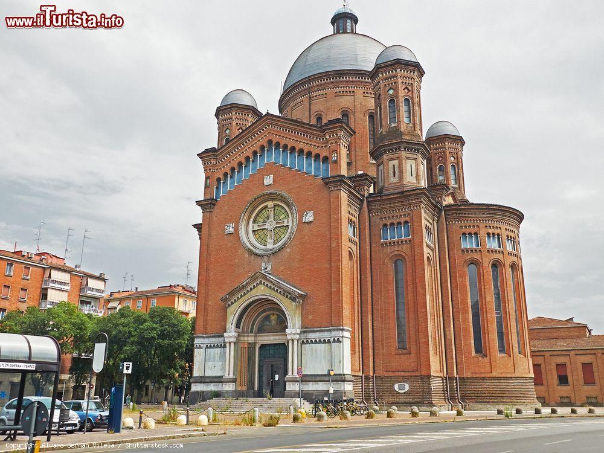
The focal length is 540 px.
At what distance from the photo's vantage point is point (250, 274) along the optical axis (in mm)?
36719

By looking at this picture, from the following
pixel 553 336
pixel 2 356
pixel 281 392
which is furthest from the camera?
pixel 553 336

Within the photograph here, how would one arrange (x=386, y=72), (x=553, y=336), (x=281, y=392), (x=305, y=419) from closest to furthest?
(x=305, y=419), (x=281, y=392), (x=386, y=72), (x=553, y=336)

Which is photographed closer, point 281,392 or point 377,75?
point 281,392

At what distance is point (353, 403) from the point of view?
100ft

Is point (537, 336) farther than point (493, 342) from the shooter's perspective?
Yes

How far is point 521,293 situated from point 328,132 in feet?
63.7

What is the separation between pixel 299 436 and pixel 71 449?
287 inches

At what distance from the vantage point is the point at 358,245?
3700 centimetres

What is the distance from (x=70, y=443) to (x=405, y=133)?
30.5 meters

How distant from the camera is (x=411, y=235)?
36.7 meters

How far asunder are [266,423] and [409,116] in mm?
25632

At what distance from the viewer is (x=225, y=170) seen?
40344 millimetres

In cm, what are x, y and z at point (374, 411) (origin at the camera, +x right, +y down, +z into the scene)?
(386, 991, 2916)

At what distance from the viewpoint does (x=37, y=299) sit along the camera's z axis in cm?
5912

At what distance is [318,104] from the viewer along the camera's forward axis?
48.0 metres

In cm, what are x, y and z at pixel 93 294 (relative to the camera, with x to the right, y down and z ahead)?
(-2581, 843, 6756)

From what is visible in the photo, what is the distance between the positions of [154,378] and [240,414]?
26528mm

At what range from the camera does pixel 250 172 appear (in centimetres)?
3919

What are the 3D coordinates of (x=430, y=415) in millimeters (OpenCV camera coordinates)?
(7081, 10364, 29906)

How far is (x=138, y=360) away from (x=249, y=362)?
16679 millimetres

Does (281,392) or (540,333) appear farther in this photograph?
(540,333)

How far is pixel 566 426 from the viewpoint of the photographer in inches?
892
